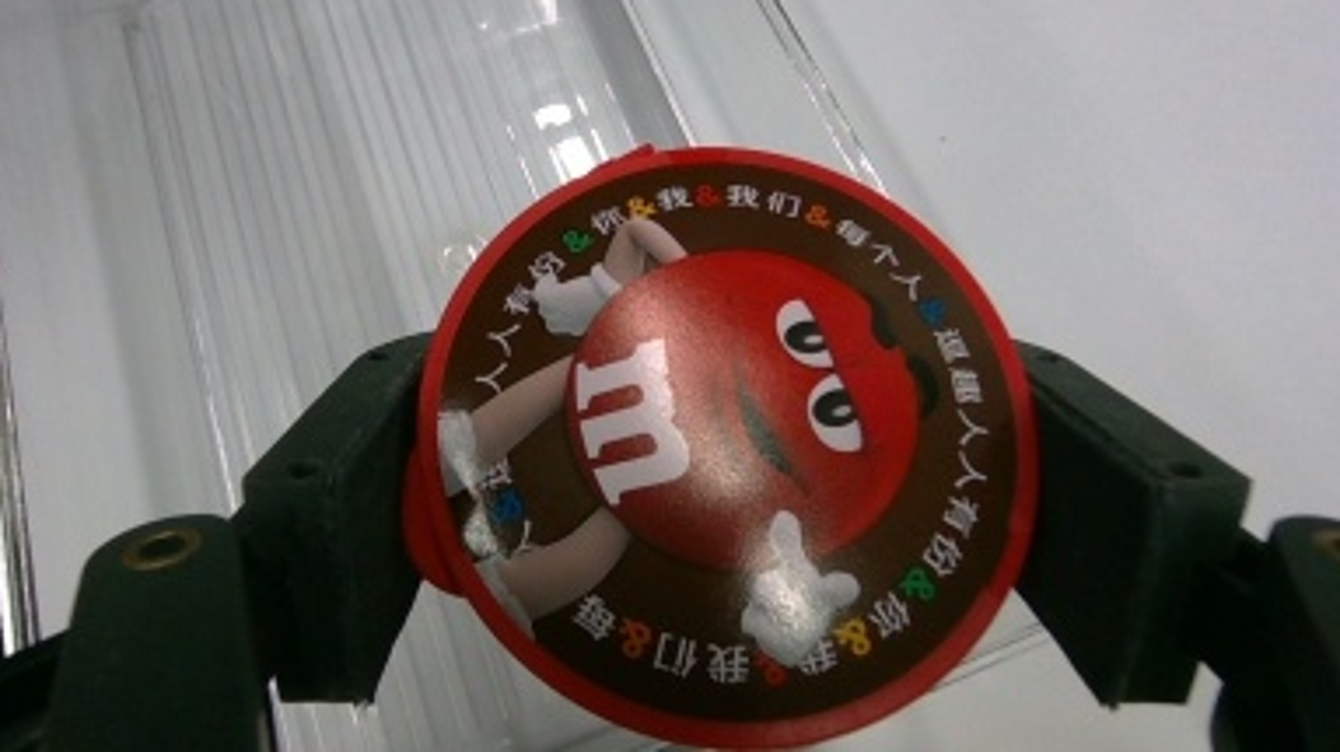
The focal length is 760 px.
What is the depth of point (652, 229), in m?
0.085
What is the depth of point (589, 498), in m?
0.077
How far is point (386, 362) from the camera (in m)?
0.087
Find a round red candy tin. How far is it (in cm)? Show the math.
Position in the image: (725, 491)
Endpoints: (448, 308), (1008, 588)
Apparent size = sqrt((1008 - 448)^2 + (588 - 308)^2) = 626 px
Physical size: about 6.4 cm
Distance from the camera = focal length * physical size / apparent size = 760 * 6.4 / 626 = 7.8 cm
